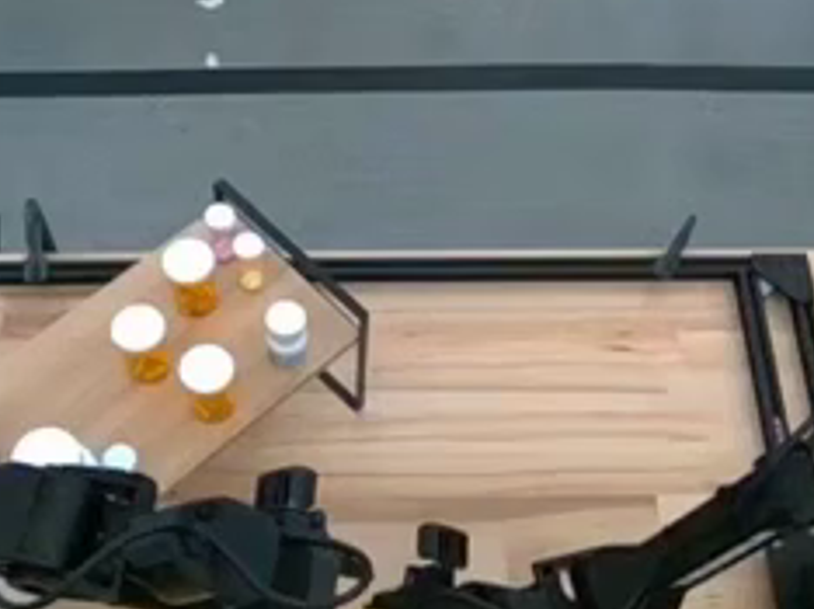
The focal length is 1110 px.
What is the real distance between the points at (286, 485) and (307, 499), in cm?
1.7
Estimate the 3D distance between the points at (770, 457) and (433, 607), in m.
0.30
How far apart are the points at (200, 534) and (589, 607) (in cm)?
34.5
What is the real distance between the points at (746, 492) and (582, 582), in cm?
16.3
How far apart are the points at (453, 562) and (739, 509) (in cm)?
28.6
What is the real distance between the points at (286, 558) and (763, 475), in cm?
31.1
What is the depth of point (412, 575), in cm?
96.3
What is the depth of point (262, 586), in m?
0.71
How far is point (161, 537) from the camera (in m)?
0.63
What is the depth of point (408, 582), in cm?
95.8
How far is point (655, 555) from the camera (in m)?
0.80
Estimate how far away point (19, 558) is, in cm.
65.6
